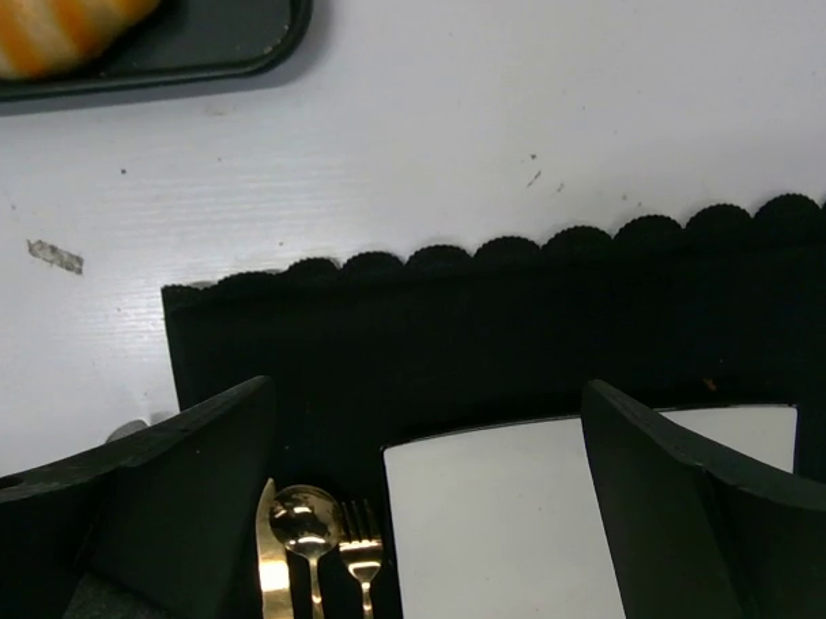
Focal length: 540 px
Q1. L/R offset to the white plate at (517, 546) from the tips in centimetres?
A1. 4.3 cm to the right

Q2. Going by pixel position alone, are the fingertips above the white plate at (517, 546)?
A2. Yes

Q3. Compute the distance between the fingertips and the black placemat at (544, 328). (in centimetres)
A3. Roughly 14.0 cm

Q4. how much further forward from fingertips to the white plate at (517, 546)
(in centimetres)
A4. Roughly 1.0 cm

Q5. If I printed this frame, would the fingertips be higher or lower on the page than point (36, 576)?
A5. Higher

